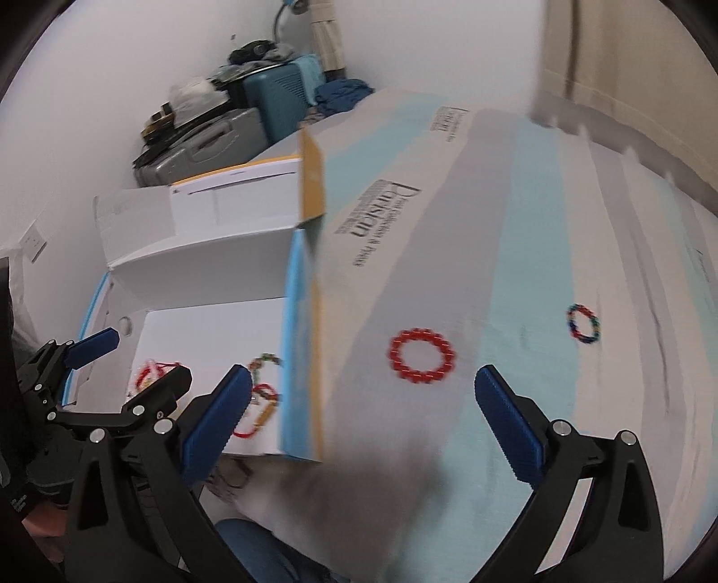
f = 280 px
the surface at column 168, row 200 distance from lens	46 cm
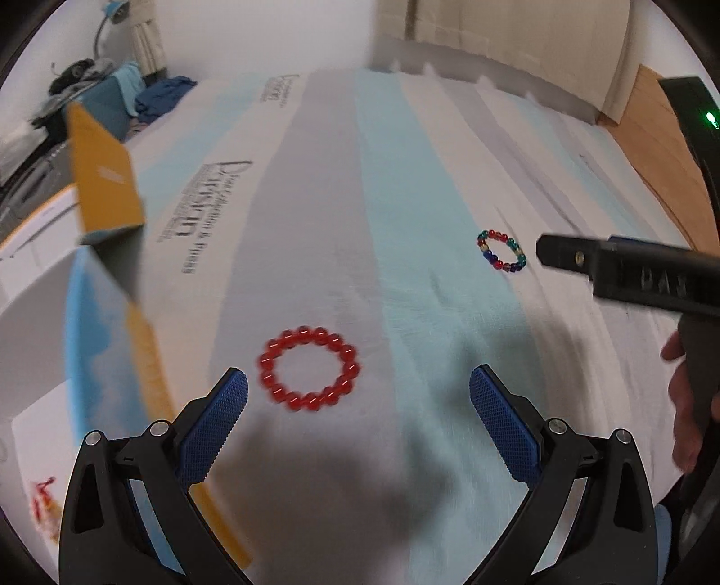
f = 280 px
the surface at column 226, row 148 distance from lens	44 cm
